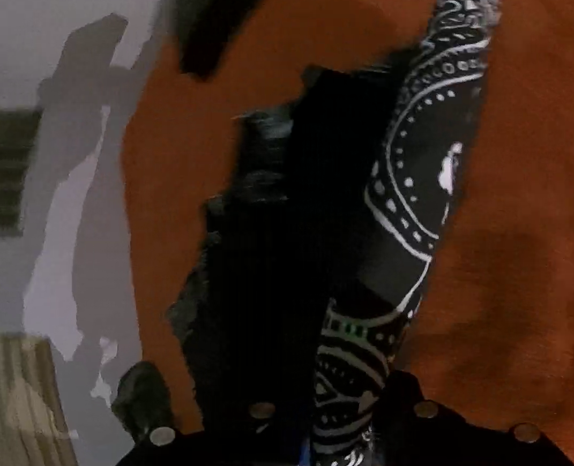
1. nearer the camera? the surface at (561,379) or the surface at (506,105)
a. the surface at (506,105)
b. the surface at (561,379)
b
2. Please compute the straight-line distance between the surface at (505,223) and the surface at (561,379).
a. 18.1 cm
b. 3.9 cm
c. 8.4 cm
d. 1.8 cm
c
3. Quick sanity check: the surface at (553,132) more than 5 cm out from the camera?
a. No
b. Yes
b
